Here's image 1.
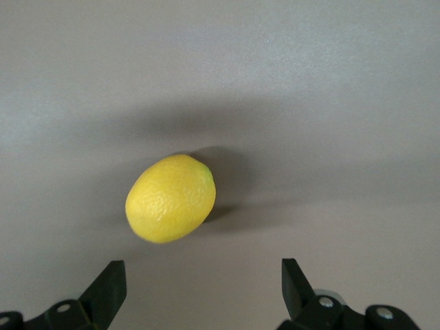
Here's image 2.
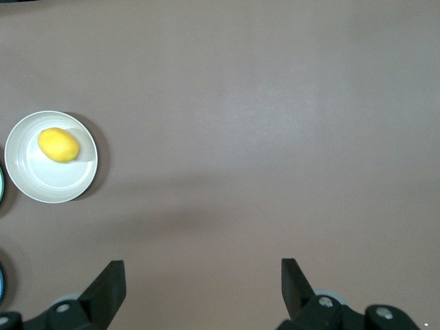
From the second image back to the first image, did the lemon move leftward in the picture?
no
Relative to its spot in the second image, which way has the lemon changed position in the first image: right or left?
right
